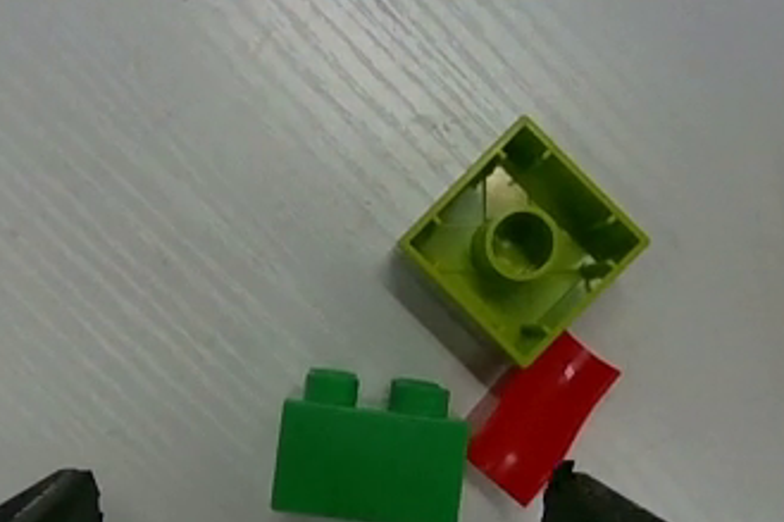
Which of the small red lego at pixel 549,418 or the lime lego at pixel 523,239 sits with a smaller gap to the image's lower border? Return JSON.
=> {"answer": "the small red lego"}
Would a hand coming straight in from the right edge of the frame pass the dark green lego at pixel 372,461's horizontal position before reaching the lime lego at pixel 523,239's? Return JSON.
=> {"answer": "no"}
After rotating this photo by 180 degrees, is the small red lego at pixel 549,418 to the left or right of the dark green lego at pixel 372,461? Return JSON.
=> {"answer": "left"}
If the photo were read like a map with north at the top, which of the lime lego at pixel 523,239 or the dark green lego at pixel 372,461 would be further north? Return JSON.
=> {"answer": "the lime lego"}
